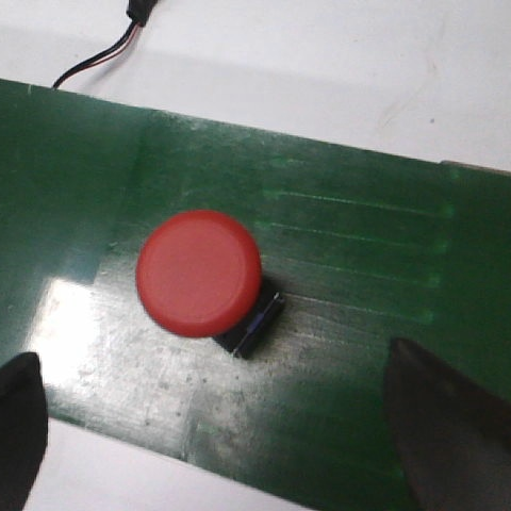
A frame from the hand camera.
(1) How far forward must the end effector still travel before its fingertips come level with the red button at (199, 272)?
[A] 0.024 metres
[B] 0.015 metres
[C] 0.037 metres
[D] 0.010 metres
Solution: C
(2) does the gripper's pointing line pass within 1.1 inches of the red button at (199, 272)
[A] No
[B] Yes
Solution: B
